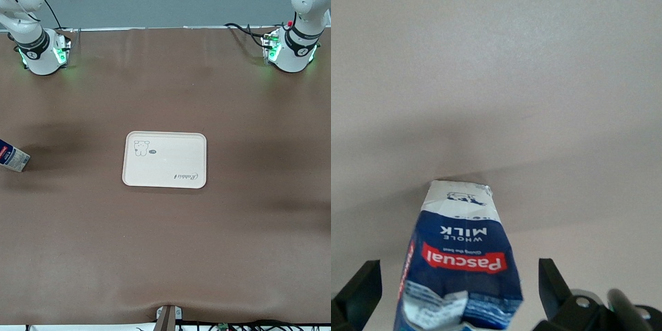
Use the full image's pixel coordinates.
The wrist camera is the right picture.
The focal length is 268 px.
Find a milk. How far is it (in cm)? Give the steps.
Position in the image: (460, 265)
Endpoints: (406, 255), (513, 255)
Span in the image = 513 − 406 = 107 px
Actual span ≈ 7.2 cm
Depth = focal length × actual span / span in the image = 268 × 7.2 / 107 = 18.0 cm
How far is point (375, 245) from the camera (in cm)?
34.5
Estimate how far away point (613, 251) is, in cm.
36.0
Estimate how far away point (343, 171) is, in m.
0.315
